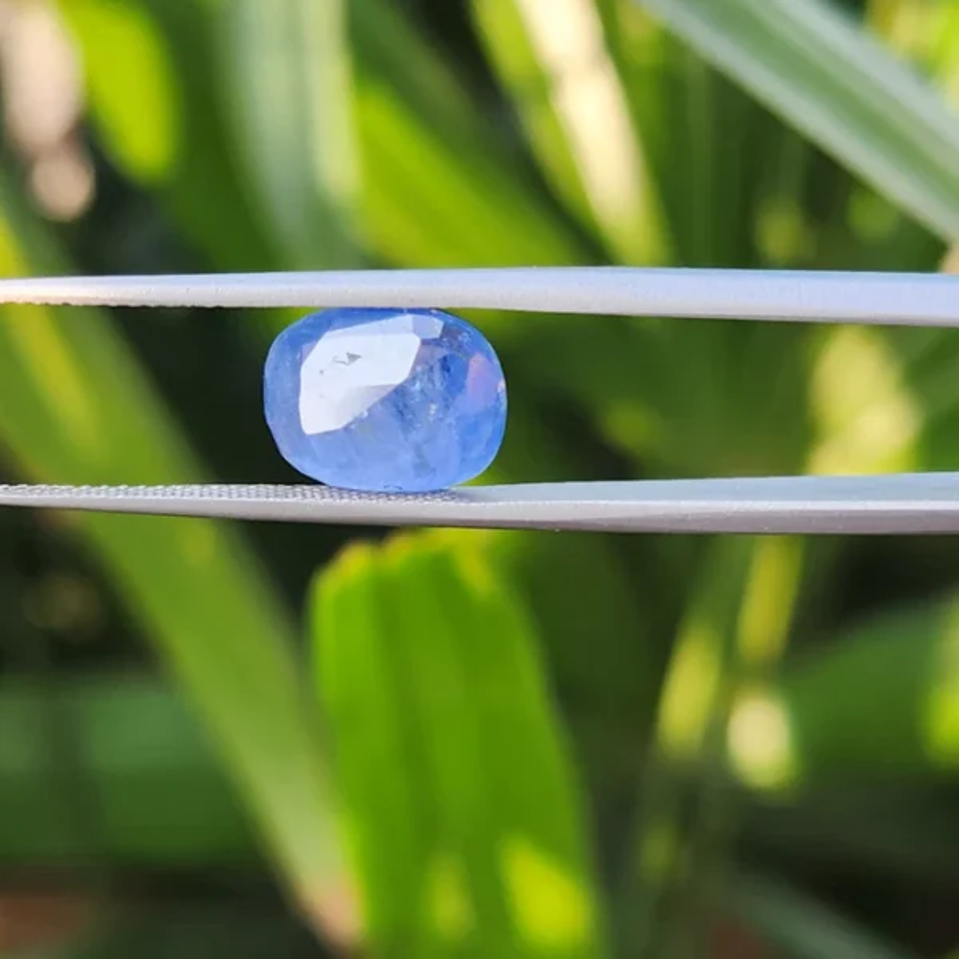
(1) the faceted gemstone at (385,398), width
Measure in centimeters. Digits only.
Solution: 0.8
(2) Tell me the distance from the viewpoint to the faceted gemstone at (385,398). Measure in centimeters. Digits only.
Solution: 7.3
